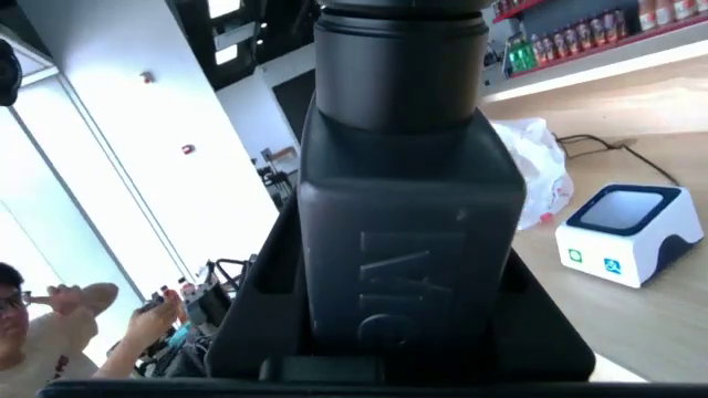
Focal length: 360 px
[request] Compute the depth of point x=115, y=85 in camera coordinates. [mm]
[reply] 3238
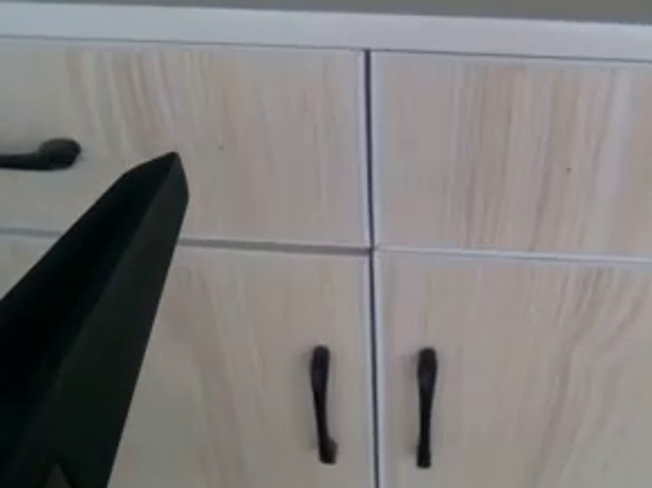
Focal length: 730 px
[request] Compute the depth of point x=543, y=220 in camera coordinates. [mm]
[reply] 426
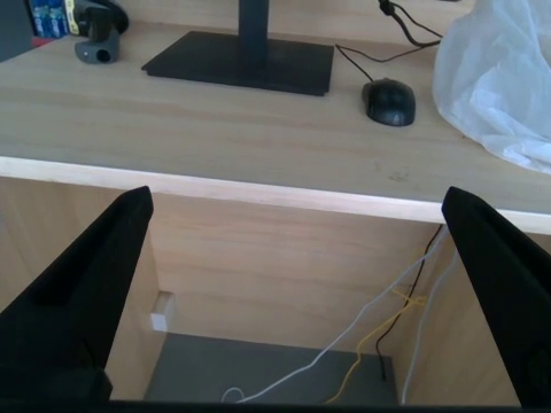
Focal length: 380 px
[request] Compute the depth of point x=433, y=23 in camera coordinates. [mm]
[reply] 654
